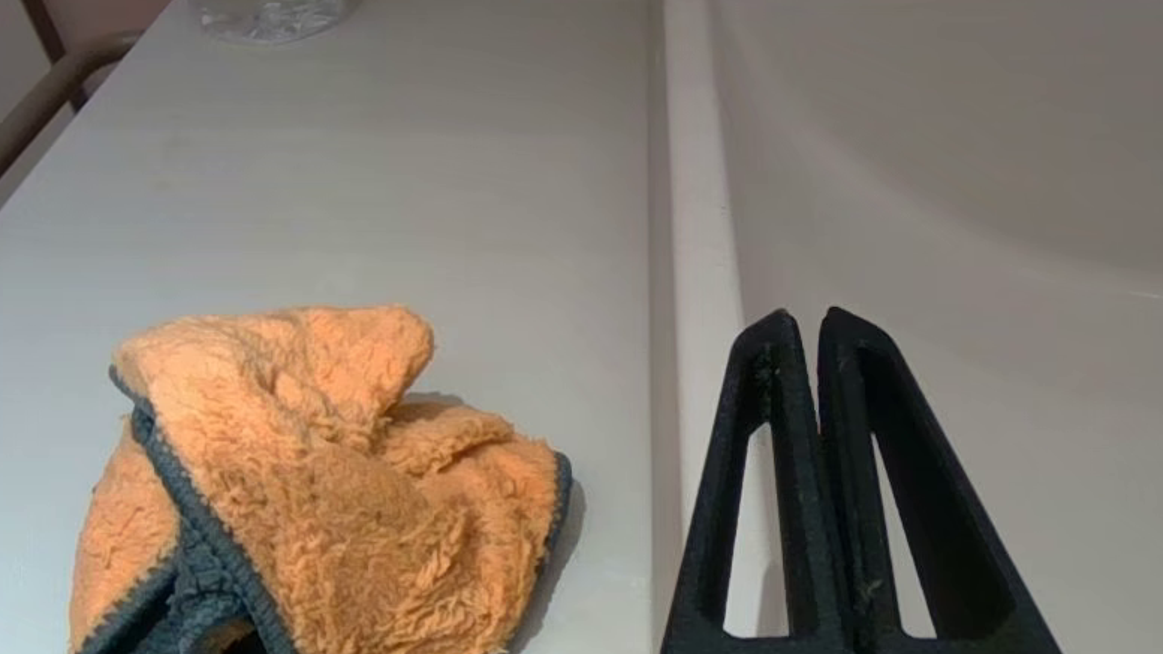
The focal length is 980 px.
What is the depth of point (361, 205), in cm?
34.7
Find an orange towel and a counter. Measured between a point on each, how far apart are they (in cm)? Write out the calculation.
Orange towel: at (318, 526), depth: about 17.6 cm
Counter: at (392, 165), depth: about 36.7 cm
Offset across the image: about 12.1 cm
Depth offset = 36.7 - 17.6 = 19.1 cm
Straight-line distance = sqrt(offset across the image^2 + depth offset^2) = sqrt(12.1^2 + 19.1^2) = 22.6 cm
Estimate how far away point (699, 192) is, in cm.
22.1
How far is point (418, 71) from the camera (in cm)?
42.0
